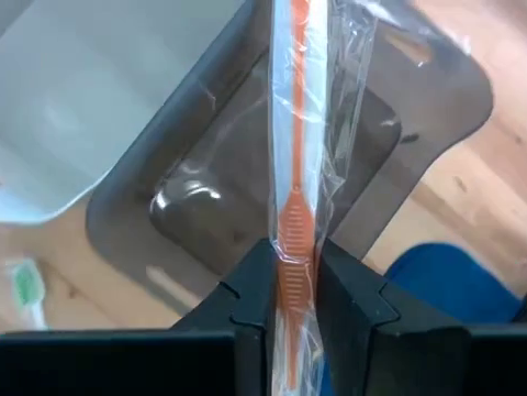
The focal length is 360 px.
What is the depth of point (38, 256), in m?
0.245
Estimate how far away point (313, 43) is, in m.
0.092
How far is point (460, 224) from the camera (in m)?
0.274
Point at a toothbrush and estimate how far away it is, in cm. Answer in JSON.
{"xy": [29, 284], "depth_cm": 24.4}
